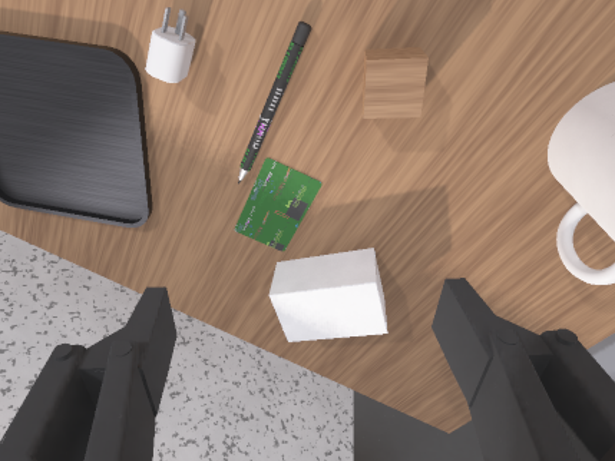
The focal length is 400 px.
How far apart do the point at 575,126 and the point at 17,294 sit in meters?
0.754

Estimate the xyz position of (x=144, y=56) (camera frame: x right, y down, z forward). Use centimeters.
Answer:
(-12.8, -13.5, 30.0)

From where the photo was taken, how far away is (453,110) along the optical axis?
30.7 cm

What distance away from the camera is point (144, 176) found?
347 millimetres

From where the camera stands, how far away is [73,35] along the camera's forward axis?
29.5 cm

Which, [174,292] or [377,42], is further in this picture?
[174,292]

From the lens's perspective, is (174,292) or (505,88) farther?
(174,292)

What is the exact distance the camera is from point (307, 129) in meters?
0.323

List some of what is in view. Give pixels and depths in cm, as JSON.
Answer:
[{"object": "pen", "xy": [274, 96], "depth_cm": 30.0}, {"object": "card", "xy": [277, 205], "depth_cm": 36.3}, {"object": "tray", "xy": [53, 122], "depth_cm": 33.3}, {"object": "box", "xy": [330, 297], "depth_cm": 35.3}, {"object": "charger", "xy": [171, 49], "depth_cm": 26.3}, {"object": "block", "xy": [393, 82], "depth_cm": 26.3}]

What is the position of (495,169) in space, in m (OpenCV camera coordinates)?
(0.147, -0.048, 0.330)

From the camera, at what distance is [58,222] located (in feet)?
1.305

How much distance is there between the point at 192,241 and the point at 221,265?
40 mm

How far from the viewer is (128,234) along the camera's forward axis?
398 millimetres

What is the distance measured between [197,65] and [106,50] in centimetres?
6.8

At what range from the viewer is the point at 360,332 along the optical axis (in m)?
0.375

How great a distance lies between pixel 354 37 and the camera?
284 mm

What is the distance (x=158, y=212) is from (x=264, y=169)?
0.120 m

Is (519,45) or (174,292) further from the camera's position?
(174,292)
